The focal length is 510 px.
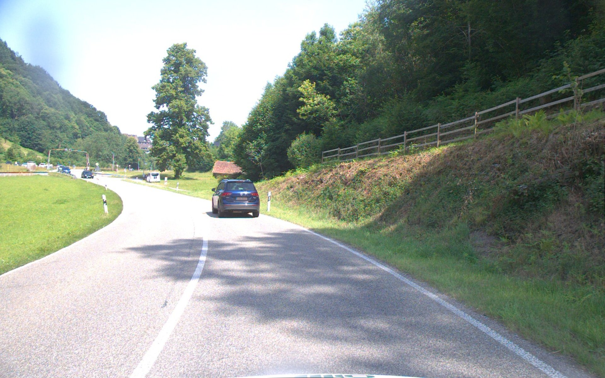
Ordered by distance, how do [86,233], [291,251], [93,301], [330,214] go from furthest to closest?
[330,214] → [86,233] → [291,251] → [93,301]

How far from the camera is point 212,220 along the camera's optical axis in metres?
21.2

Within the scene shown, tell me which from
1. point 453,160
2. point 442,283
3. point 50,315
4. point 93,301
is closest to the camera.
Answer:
point 50,315

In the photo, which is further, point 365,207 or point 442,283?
point 365,207

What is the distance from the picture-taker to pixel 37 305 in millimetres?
6521

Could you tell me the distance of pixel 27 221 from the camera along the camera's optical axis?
91.4 ft

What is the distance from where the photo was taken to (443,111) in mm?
27308

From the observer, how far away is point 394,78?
38.6 metres

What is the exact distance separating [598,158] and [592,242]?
207 centimetres

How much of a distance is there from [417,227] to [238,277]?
758 centimetres

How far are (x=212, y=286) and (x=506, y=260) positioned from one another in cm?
543

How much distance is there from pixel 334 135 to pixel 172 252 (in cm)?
3032

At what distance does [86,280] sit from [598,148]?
31.0 ft

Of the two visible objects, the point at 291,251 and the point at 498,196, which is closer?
the point at 498,196

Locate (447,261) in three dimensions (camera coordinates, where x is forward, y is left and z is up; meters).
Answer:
(9.45, -2.61, -1.34)

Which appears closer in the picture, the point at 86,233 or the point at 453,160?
the point at 86,233

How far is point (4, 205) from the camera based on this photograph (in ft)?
126

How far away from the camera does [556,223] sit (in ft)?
31.7

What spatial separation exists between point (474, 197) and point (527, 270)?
468 cm

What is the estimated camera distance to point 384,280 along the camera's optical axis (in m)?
8.11

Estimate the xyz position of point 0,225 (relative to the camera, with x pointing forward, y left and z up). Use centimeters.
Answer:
(2663, 1605, -198)

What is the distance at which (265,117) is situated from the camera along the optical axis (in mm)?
53969

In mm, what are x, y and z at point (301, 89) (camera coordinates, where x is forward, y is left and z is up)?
(45688, 530, 8253)
